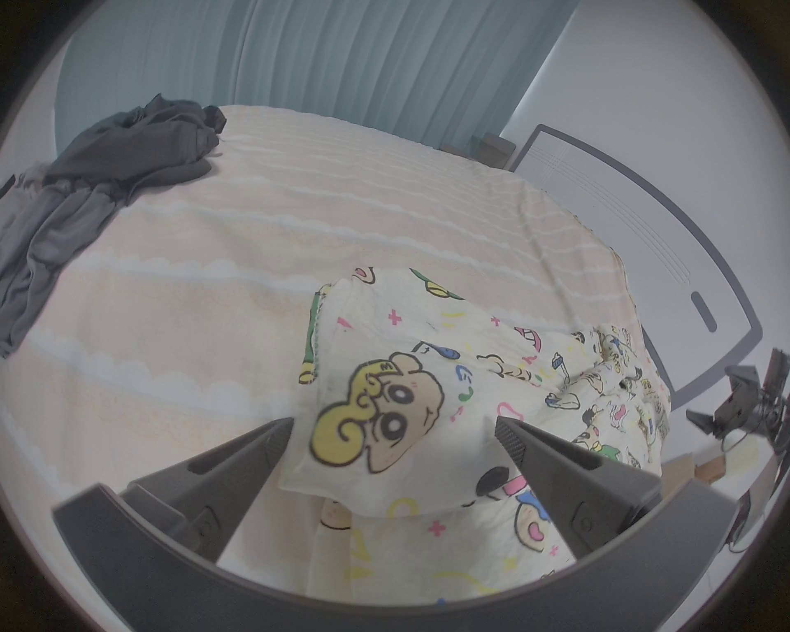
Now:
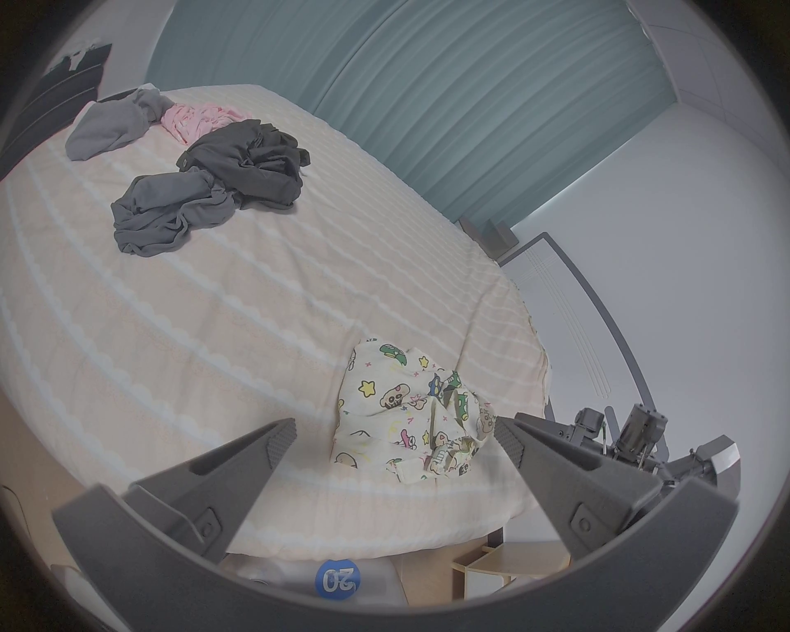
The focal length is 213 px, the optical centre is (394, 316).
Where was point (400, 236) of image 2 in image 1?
[390, 163]
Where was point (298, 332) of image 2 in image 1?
[252, 381]
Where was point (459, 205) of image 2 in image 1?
[434, 131]
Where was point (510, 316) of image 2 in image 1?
[562, 220]
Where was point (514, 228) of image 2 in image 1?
[503, 134]
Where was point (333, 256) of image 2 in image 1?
[295, 198]
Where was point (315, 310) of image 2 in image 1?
[282, 302]
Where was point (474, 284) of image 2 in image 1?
[502, 197]
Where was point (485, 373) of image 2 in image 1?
[580, 299]
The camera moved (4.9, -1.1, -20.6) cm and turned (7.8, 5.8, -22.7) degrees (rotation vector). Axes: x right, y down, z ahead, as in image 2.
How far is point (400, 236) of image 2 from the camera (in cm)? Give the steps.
Same point in image 1: (390, 163)
Lens distortion: too large to triangulate
Estimated depth ≈ 65.9 cm
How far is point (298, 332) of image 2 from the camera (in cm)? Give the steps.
Same point in image 1: (252, 381)
Lens distortion: too large to triangulate
Estimated depth ≈ 28.5 cm
